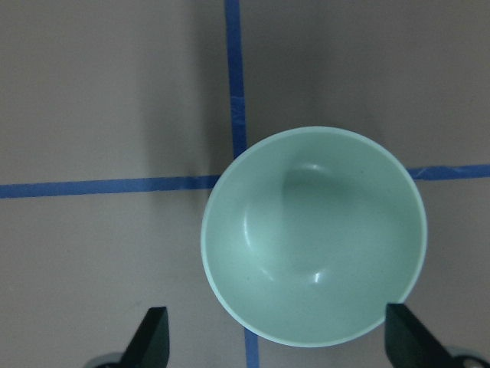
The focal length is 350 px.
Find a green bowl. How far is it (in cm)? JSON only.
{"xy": [314, 234], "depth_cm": 25.6}
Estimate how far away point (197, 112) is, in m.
0.248
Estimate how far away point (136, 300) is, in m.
0.267
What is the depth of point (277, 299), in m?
0.242
